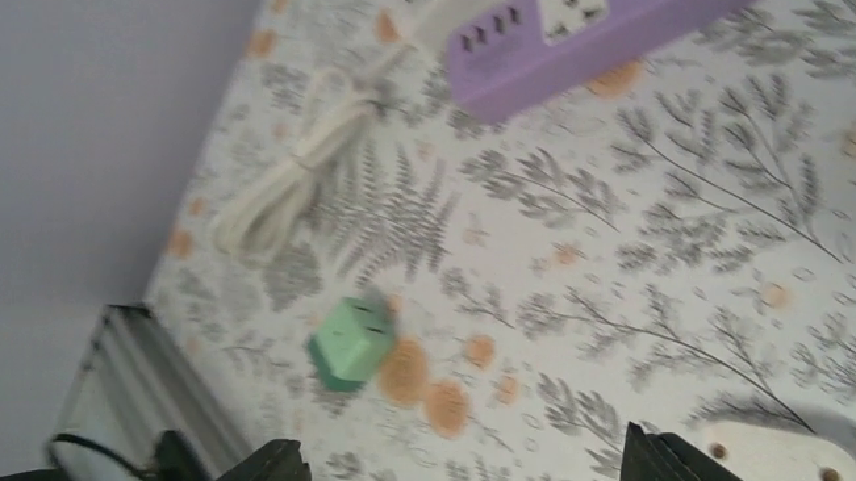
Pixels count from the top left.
Which side of the white square adapter is its far side from the gripper, right or left, as the camera sees it? Answer: right
To grab the white square adapter, should the gripper head left or right in the camera's view? Answer: right
A robot ignoring depth compares the image sizes of the white square adapter and the small green cube seen at (353, 341). Would it overestimate or underestimate the true size of the white square adapter relative to the small green cube seen at (353, 341)? Answer: overestimate
If someone said the small green cube seen at (353, 341) is nearer the camera than the white square adapter, would they be wrong or right? Answer: wrong
If a printer prints this photo starting from its bottom edge, which of the small green cube seen at (353, 341) or the white square adapter gets printed first? Answer: the white square adapter
